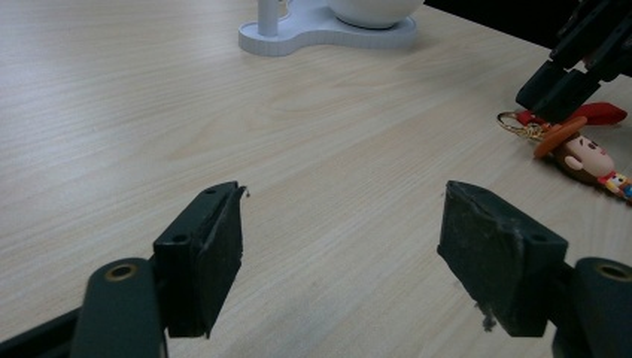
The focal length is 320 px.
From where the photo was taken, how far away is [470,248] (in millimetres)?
84

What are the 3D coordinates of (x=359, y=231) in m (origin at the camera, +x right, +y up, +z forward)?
(0.023, -0.027, 0.168)

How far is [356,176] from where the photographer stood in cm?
20.1

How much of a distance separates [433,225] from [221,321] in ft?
0.39

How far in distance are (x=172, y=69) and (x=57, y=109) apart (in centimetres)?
9.1

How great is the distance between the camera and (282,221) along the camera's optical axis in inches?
6.59

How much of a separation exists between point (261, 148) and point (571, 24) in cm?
27.9

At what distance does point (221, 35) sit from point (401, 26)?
212 millimetres

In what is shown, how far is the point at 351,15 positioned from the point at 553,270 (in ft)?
1.15

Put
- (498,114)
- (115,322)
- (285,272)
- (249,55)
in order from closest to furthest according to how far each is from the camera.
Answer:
(115,322) < (285,272) < (498,114) < (249,55)

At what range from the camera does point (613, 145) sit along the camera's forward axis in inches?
10.68

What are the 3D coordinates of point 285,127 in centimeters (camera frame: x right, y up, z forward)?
(-2.2, 3.7, 23.0)

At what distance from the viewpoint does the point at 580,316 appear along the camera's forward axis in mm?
56

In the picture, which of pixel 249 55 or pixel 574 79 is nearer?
pixel 574 79

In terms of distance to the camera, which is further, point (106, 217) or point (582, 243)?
point (582, 243)

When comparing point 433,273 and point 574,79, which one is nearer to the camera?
point 433,273

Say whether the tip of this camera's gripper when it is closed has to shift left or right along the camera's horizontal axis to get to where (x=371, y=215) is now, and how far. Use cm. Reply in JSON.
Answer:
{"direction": "right", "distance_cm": 2.1}

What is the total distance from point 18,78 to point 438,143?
12.33 inches

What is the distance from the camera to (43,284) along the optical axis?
5.07 inches

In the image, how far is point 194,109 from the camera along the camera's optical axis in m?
0.23

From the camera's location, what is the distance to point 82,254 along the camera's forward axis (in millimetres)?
140

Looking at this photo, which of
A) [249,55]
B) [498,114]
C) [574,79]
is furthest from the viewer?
[249,55]

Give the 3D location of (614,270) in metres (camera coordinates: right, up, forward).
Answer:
(0.057, -0.017, 0.061)

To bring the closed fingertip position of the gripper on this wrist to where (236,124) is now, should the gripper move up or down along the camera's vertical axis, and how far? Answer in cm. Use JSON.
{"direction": "up", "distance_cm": 4.6}

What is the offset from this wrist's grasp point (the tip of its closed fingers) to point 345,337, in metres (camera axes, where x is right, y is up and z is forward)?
(0.002, -0.055, 0.014)

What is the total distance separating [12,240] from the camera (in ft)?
0.46

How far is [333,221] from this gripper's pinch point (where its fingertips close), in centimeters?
6.0
